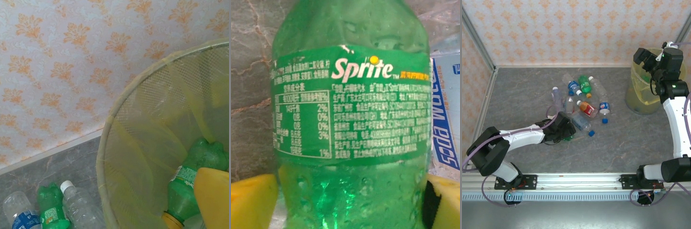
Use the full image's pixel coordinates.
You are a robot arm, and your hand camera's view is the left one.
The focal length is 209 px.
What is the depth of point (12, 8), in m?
0.38
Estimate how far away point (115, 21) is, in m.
0.42
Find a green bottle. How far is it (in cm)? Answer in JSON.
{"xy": [49, 208], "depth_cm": 46.2}
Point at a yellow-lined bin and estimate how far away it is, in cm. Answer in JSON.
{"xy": [129, 95], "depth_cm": 26.0}
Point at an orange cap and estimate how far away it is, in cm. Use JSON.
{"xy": [172, 221], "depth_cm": 30.1}
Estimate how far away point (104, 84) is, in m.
0.53
